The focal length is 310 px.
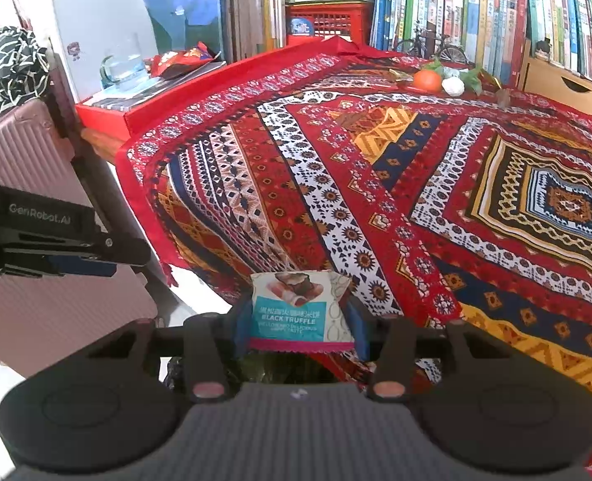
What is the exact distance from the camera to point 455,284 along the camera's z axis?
194 millimetres

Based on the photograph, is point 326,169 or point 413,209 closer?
point 413,209

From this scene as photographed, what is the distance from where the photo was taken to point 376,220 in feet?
0.797

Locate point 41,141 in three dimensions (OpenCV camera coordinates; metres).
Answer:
(-0.500, -0.186, 0.428)

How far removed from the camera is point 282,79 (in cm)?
48.0

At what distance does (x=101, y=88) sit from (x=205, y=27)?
0.267 m

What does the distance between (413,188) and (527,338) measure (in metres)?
0.165

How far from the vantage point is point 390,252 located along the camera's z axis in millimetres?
219

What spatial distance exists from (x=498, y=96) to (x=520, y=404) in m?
0.562

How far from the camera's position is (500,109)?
15.98 inches

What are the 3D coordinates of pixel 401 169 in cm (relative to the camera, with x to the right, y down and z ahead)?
(10.4, -6.9, 28.6)

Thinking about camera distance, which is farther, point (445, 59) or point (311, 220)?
point (445, 59)

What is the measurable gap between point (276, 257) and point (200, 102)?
0.916 ft

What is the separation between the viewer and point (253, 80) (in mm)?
461

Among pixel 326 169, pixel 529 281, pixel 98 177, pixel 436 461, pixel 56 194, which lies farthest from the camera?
pixel 98 177

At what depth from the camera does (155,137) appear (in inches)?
13.72

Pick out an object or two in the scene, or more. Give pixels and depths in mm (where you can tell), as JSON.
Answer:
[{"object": "red box", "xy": [108, 112], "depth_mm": 390}, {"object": "pink ribbed suitcase", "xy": [25, 161]}, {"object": "glass mug", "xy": [123, 66]}, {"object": "orange ornament", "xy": [428, 79], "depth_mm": 443}, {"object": "patterned red tablecloth", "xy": [386, 169], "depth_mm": 288}, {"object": "red snack packet", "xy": [179, 62], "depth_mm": 449}]

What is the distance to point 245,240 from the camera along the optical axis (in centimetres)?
28.4
